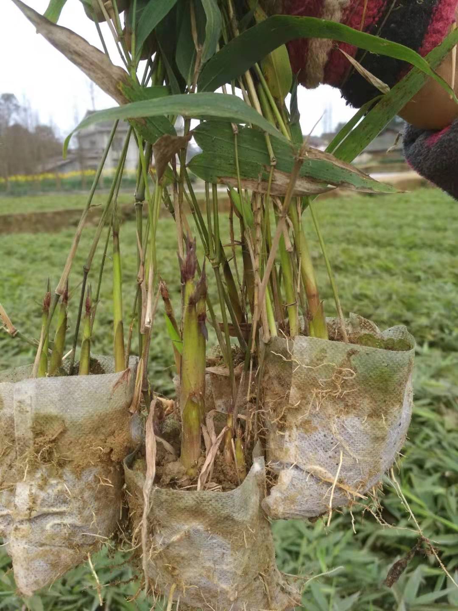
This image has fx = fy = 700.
The camera sees the green bamboo leaf near (186, 110) at a depth of 15 inches.
The depth of the non-woven planting bag near (334, 415) is 17 inches.
The estimated distance from the non-woven planting bag near (334, 415) to the exposed root near (334, 487) is 2 inches.
The distance from the green bamboo leaf near (186, 110) to the young bamboo sprout near (193, 358) is 6 inches.
The real-world distance between point (184, 57) and point (163, 128) is approximately 2 inches.
